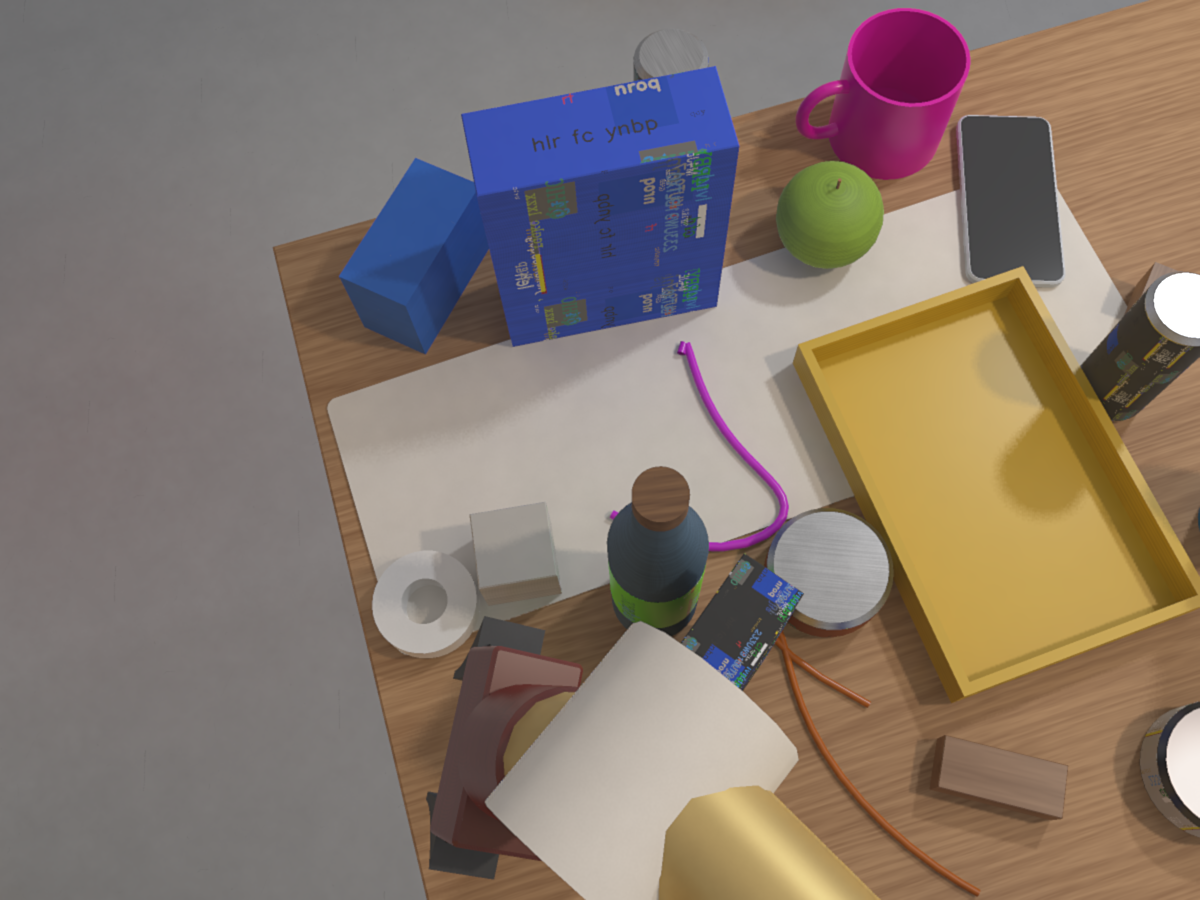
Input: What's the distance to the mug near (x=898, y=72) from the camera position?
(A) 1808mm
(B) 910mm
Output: B
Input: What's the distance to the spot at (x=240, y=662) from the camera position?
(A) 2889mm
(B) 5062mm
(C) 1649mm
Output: C
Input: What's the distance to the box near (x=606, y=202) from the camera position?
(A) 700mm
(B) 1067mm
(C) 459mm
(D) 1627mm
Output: A
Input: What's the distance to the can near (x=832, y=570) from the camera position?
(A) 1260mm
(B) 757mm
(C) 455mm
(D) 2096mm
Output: B
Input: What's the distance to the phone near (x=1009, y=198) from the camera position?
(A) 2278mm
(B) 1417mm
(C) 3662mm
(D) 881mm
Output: D
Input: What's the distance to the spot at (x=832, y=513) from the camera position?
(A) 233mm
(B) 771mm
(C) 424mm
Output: B
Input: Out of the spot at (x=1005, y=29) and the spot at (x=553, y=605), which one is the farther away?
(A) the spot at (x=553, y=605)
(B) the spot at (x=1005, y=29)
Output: B
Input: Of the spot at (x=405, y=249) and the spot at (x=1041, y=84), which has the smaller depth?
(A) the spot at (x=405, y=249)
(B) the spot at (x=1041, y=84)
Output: A
